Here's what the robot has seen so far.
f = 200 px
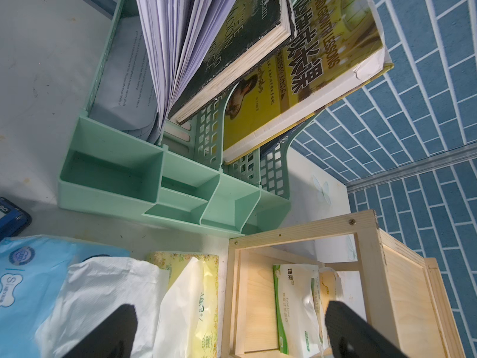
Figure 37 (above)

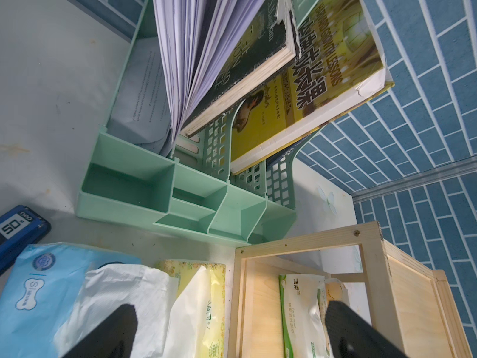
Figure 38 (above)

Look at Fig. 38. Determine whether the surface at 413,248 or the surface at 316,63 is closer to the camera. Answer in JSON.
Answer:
{"estimate": "surface at 316,63"}
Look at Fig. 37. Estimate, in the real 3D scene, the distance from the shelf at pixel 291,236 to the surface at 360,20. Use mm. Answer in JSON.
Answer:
{"estimate_mm": 243}
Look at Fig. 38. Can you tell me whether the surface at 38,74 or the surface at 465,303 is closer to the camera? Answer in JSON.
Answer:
{"estimate": "surface at 38,74"}
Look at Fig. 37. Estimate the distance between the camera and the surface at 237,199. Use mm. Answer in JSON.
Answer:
{"estimate_mm": 359}
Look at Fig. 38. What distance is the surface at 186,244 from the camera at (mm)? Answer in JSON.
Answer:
{"estimate_mm": 311}
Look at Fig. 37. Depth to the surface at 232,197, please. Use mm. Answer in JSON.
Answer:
{"estimate_mm": 353}
